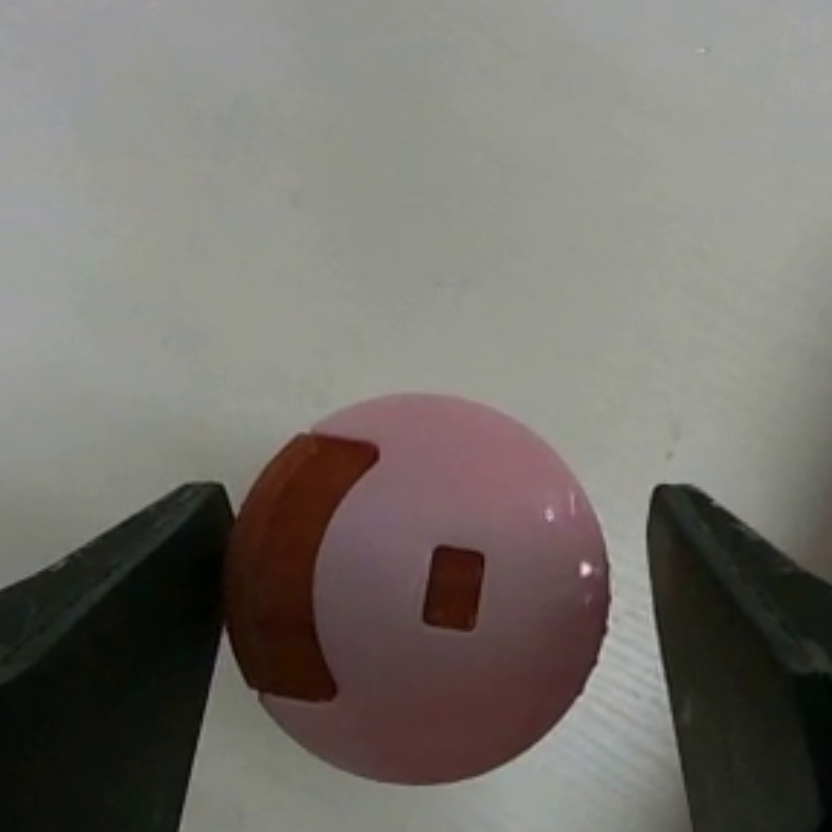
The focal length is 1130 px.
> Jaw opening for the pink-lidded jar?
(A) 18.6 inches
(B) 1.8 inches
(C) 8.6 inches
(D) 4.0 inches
(B) 1.8 inches
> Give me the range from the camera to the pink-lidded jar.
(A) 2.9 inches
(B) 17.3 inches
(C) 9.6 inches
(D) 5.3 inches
(D) 5.3 inches
